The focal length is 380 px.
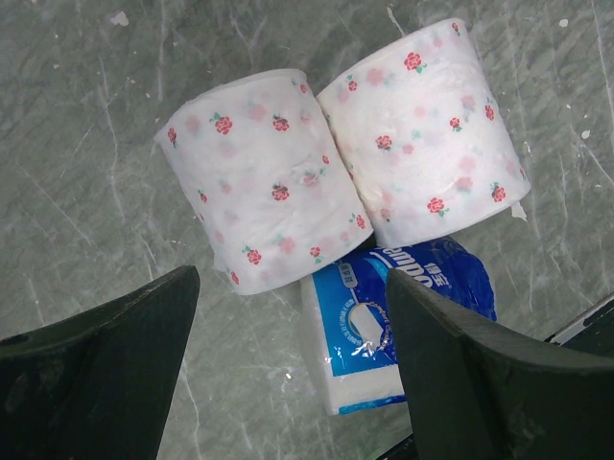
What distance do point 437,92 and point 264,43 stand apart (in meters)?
0.160

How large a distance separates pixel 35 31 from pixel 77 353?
1.090 ft

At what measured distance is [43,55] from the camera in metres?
0.295

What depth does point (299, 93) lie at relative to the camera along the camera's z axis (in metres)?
0.224

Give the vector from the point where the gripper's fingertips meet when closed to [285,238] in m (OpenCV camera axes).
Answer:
(-0.013, -0.016, 0.062)

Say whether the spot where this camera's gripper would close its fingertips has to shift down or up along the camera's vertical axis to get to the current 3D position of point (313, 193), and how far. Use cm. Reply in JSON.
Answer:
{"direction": "up", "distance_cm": 4.1}

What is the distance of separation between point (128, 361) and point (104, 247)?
253mm

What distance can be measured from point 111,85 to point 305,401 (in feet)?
1.025

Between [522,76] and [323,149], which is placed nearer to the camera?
[323,149]

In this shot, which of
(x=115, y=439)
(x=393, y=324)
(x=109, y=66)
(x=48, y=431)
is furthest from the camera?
(x=109, y=66)

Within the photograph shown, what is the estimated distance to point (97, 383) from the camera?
0.079m

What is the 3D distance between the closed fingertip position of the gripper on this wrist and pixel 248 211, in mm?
76

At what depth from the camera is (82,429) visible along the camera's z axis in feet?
0.245

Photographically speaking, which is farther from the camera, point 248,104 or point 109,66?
point 109,66

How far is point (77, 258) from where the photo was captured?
1.022 ft

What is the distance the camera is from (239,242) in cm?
21.7

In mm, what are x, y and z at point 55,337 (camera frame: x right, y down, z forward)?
(-54, 23, 80)

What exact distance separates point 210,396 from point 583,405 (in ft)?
1.083

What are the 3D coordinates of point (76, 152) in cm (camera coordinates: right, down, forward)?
(-18.7, -6.5, 30.3)

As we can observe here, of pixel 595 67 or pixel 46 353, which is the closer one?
pixel 46 353

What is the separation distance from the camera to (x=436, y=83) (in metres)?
0.210

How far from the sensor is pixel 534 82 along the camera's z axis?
0.315m

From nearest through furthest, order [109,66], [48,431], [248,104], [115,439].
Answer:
[48,431]
[115,439]
[248,104]
[109,66]

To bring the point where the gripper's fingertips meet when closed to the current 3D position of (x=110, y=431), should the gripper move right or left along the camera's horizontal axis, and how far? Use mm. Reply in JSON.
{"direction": "left", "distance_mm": 46}

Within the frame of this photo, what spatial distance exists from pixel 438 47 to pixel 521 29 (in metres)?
0.160

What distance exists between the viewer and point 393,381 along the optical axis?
22.8 centimetres

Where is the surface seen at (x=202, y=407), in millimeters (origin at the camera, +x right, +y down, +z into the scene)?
(-91, 155, 330)
